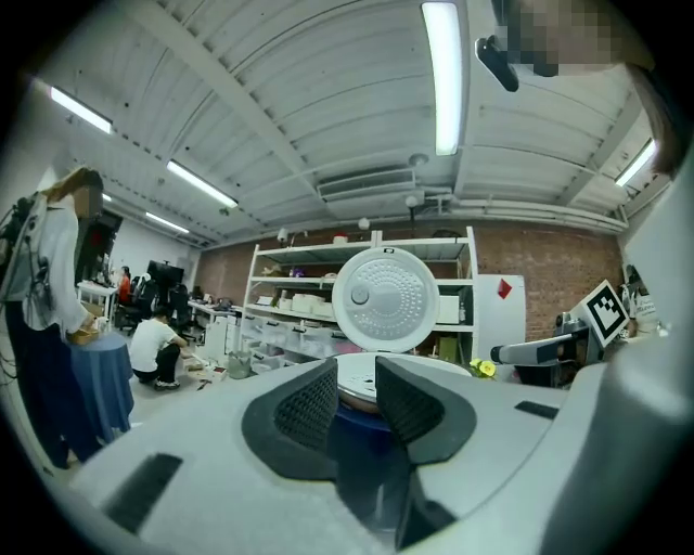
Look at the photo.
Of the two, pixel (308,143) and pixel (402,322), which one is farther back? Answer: pixel (308,143)
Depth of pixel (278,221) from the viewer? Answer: approximately 3.31 m
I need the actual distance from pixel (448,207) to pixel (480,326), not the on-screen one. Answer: approximately 1.56 m
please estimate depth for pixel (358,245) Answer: approximately 1.79 m
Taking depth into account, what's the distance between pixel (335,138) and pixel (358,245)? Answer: approximately 1.24 m
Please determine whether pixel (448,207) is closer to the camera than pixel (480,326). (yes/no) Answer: no
